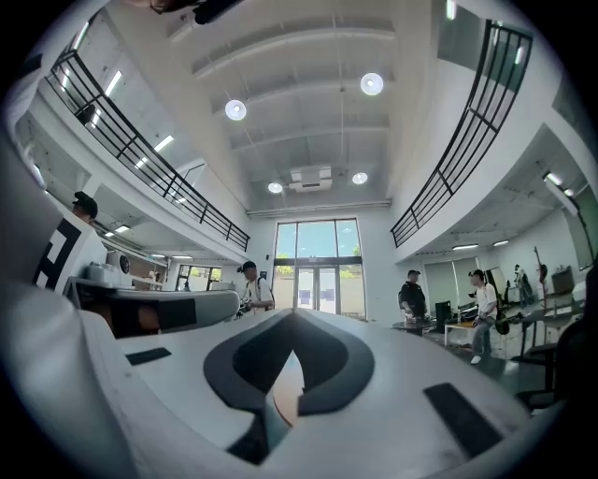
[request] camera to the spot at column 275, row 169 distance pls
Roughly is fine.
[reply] Depth: 5.1 m.
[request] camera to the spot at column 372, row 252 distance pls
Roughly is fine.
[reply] Depth: 4.7 m.
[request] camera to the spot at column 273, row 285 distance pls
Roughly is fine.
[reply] Depth: 5.3 m.
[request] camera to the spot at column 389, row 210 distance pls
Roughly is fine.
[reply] Depth: 5.0 m.
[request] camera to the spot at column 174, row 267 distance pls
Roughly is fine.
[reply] Depth: 6.4 m.
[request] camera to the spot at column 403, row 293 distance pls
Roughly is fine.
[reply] Depth: 2.2 m.
